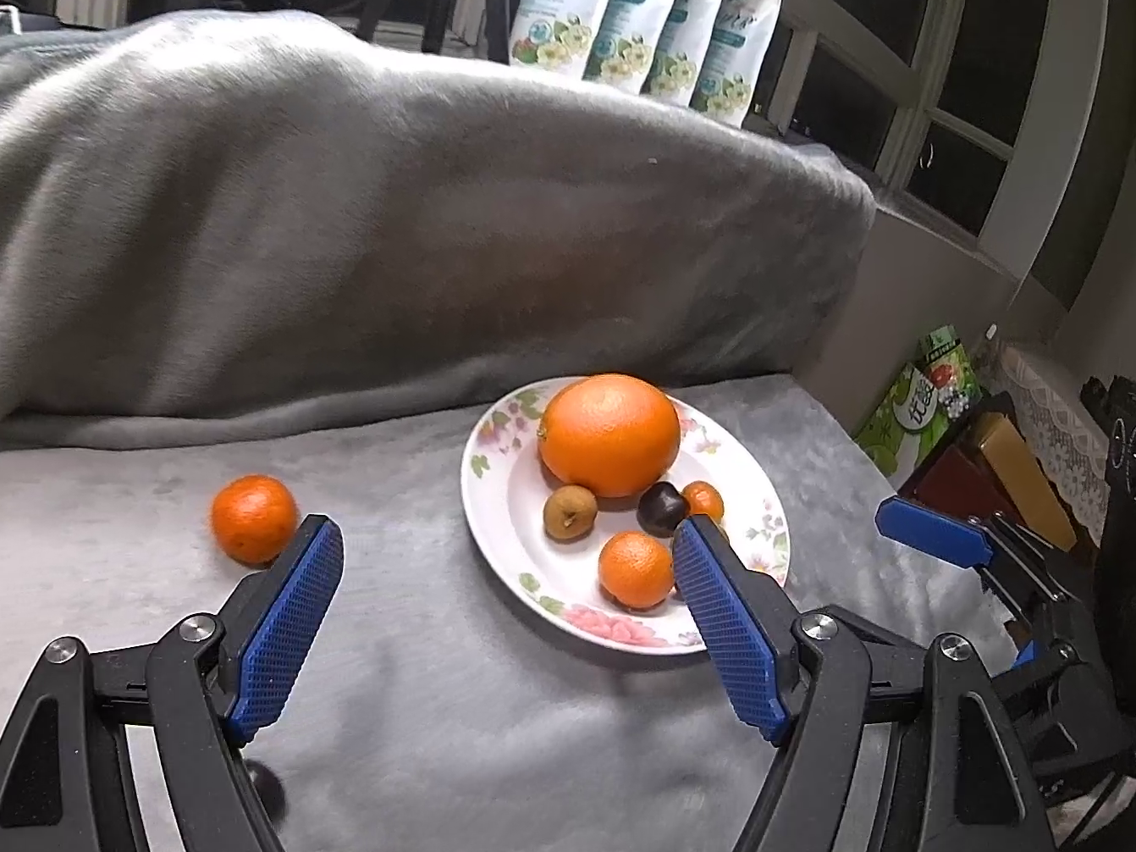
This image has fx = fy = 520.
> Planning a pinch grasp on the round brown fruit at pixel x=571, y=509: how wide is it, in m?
0.026
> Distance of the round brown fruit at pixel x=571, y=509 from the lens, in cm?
24.0
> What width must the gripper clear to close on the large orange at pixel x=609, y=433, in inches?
2.8
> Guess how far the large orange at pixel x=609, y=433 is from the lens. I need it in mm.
245
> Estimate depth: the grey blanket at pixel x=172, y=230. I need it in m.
0.190
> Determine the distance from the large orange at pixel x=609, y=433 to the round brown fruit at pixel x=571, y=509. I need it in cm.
4.1
